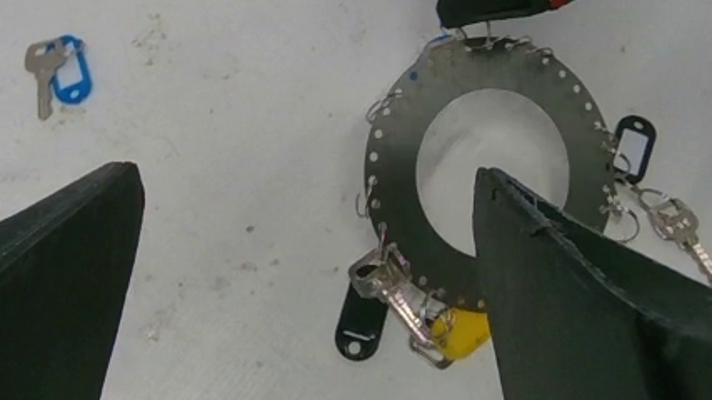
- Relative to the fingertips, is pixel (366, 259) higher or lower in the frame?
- In the frame, pixel (366, 259) appears lower than the fingertips.
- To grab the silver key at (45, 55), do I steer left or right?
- I'm going with left.
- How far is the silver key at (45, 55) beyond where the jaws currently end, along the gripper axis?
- 21.0 centimeters from the fingertips.
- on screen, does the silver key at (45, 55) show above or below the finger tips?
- In the picture, the silver key at (45, 55) is above the finger tips.
